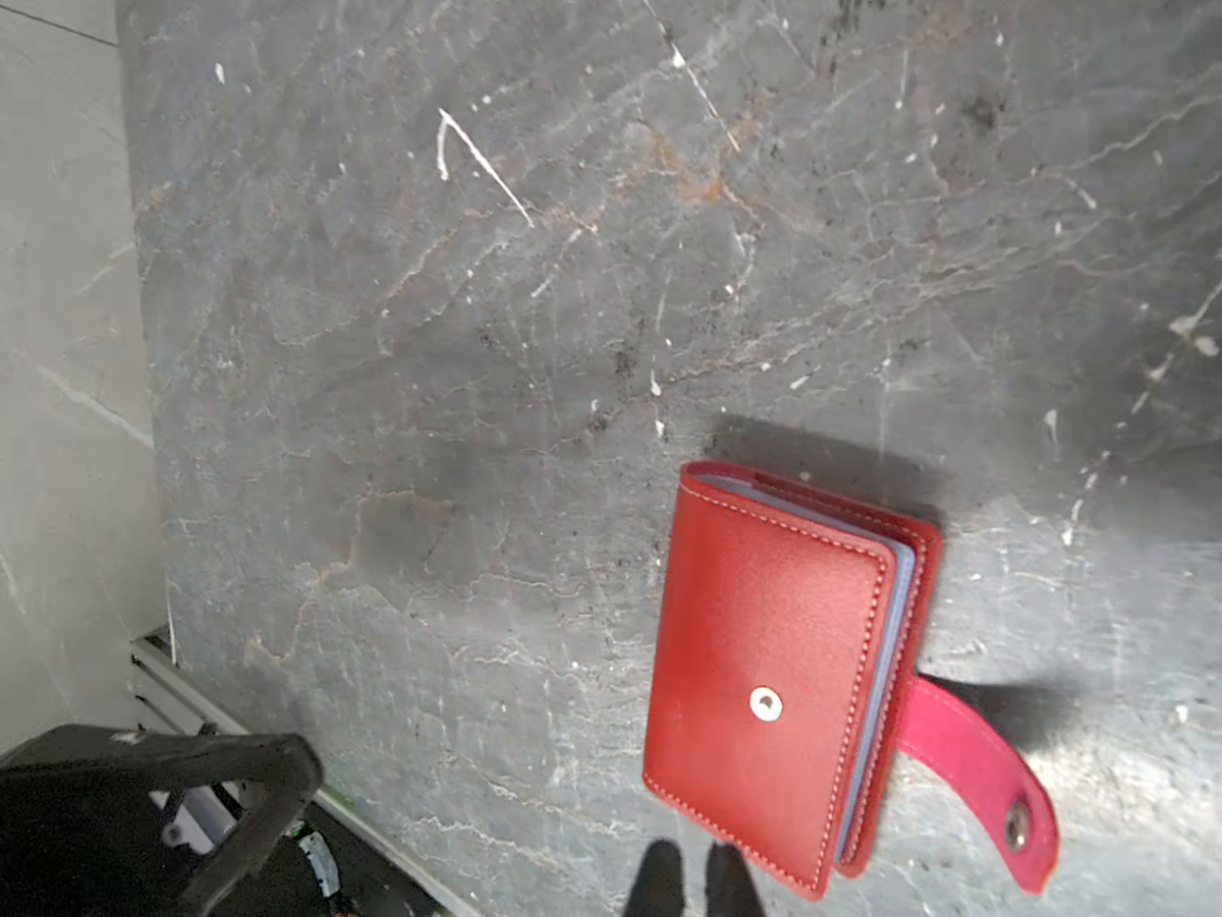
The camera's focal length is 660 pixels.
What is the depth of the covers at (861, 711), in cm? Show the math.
Real size ≈ 10.0 cm
Edges: (841, 874), (887, 509)
Apparent size = √((887 - 841)² + (874 - 509)²) = 368 px
Depth = focal length · real size / apparent size = 660 · 10.0 / 368 = 17.9 cm
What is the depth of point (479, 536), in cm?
28.5
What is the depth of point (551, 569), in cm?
26.3
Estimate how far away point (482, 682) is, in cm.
29.7
